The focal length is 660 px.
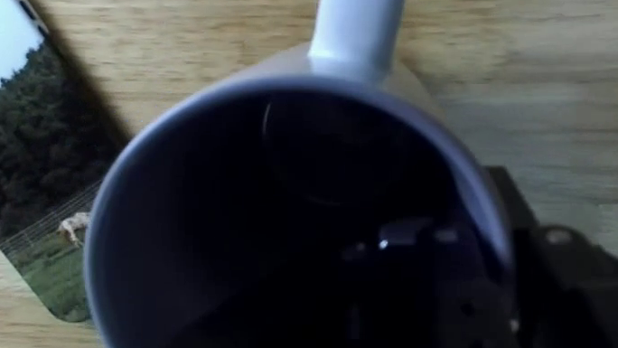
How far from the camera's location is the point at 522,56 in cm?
24.7

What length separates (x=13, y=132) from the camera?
0.273 meters

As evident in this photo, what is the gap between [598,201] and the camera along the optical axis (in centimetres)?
26.5

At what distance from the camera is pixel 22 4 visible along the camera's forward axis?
256 millimetres

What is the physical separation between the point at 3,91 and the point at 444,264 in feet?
0.700

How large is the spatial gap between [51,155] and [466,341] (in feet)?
0.738

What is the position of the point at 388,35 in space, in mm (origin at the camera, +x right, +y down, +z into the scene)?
(17, -29, 138)

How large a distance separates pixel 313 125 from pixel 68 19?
0.107 metres

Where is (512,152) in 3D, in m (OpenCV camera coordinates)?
(0.082, -0.009, 0.262)

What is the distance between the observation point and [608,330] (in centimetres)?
9.3

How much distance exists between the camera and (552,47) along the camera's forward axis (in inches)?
9.62

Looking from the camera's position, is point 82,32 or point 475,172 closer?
point 475,172

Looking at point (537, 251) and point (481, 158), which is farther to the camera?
point (481, 158)

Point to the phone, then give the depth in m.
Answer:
(6, 144), 0.276 m

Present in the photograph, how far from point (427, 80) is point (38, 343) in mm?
218

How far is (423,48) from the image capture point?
251mm

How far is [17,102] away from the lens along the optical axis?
0.269m

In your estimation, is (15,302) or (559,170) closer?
(559,170)
